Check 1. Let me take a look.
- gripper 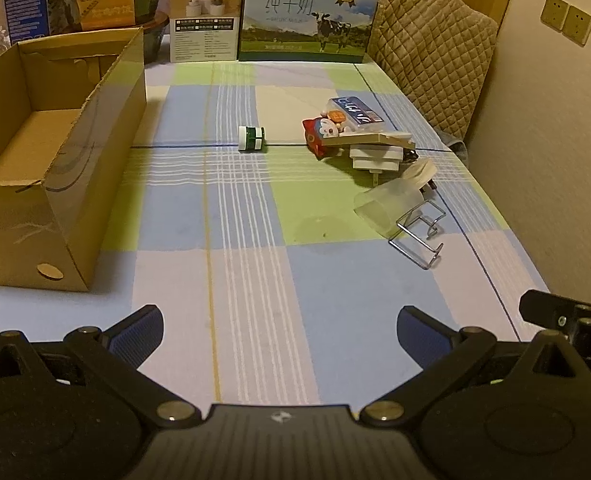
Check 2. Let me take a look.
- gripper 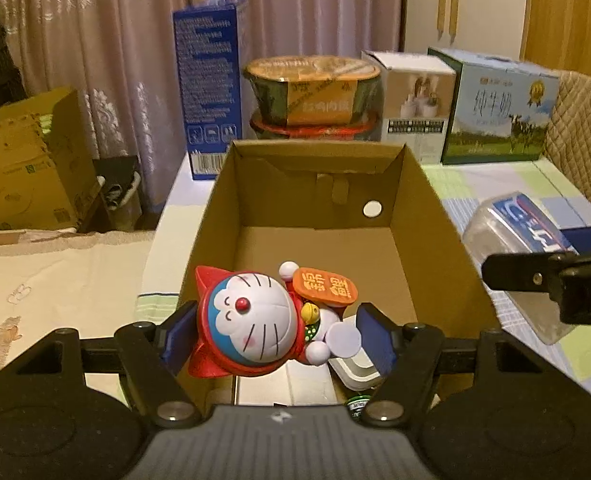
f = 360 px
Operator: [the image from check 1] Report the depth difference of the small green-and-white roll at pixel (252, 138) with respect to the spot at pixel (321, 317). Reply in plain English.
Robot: Subtracting the depth of the spot at pixel (321, 317) from that of the small green-and-white roll at pixel (252, 138) gives 12.6cm.
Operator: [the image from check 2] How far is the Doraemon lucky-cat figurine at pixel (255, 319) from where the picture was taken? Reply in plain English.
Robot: In camera coordinates, the Doraemon lucky-cat figurine at pixel (255, 319) has a depth of 12.7cm.
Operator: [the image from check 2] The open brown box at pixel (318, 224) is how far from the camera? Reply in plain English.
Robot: The open brown box at pixel (318, 224) appears at a camera distance of 47.4cm.
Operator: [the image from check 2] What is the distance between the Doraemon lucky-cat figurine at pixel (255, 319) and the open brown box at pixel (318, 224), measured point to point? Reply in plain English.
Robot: Measured in 3D, the distance from the Doraemon lucky-cat figurine at pixel (255, 319) to the open brown box at pixel (318, 224) is 35.3cm.
